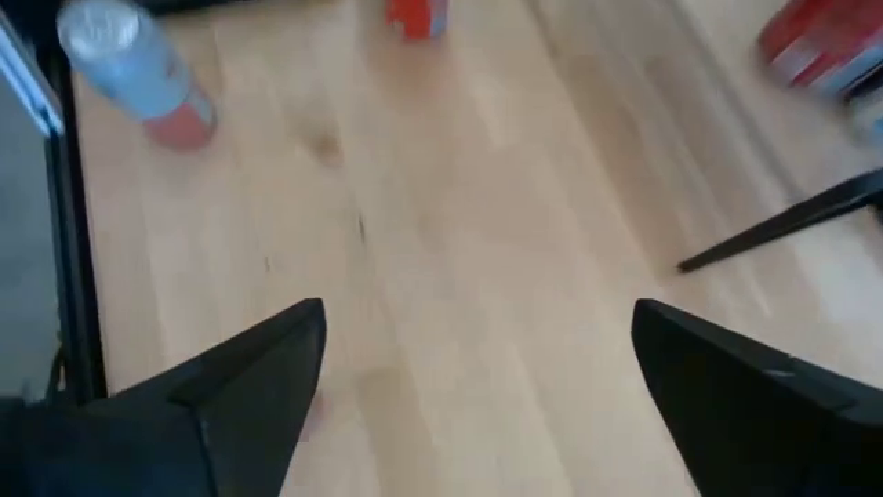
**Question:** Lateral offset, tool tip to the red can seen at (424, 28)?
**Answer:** Just about 2.6cm left.

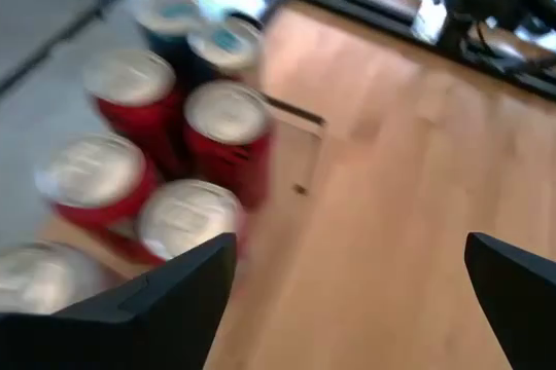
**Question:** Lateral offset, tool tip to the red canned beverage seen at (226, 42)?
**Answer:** Just about 8.0cm left.

